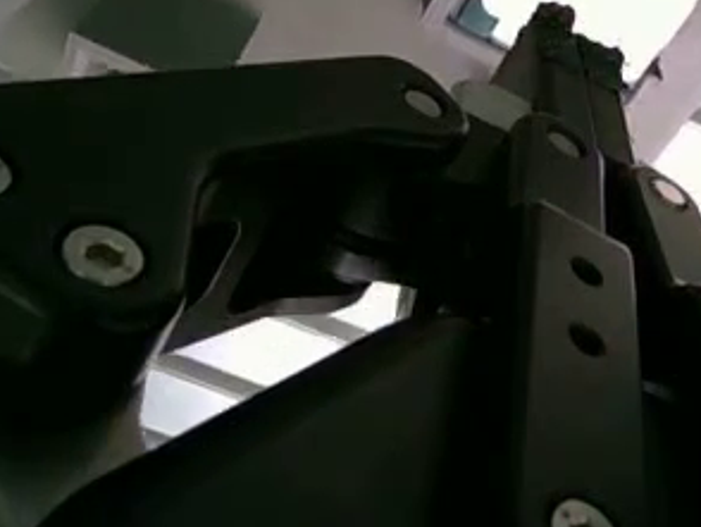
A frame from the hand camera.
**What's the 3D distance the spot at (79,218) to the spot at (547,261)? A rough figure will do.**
4 cm

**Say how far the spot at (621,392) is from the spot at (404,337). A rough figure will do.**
I'd say 2 cm.

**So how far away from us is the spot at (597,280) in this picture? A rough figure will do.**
Close to 9 cm.

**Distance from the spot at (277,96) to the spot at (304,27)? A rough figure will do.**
My estimate is 14 cm.

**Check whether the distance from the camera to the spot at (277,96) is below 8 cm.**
Nope

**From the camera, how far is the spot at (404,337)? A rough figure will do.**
Somewhere near 9 cm.

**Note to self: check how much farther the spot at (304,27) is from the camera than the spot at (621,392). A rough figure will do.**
The spot at (304,27) sits 16 cm further back.

